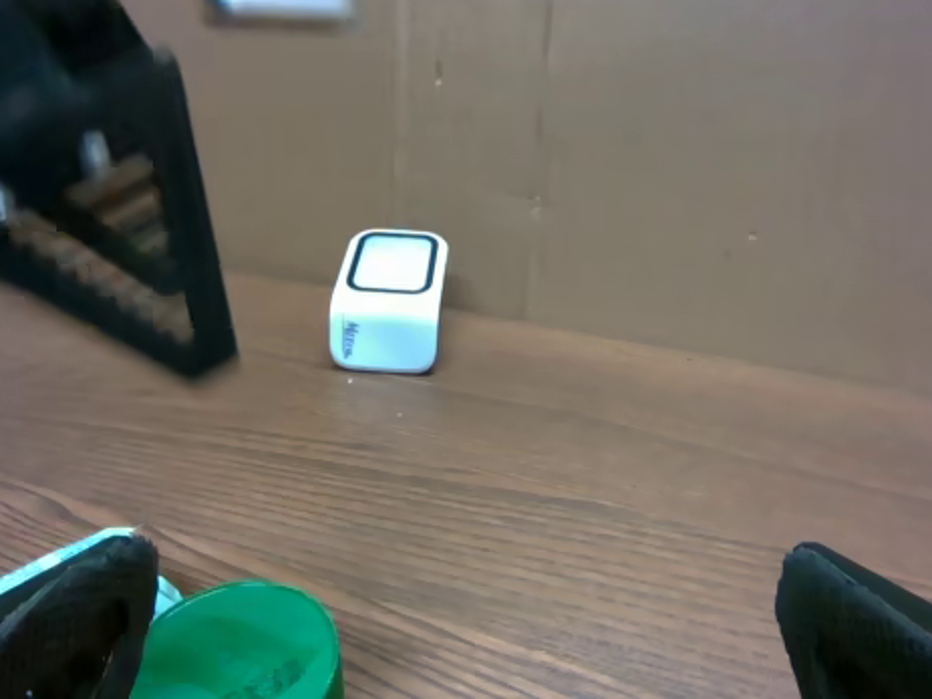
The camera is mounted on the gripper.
### The jar doesn't move, so does the scanner have to travel farther from the camera or closer to the camera to get to it?
closer

### Is the scanner too wide to fit in the gripper, which opens to 20 cm? Return a boolean.
False

### Vertical direction only, in the image: which way is the scanner from the jar, up or down?
up

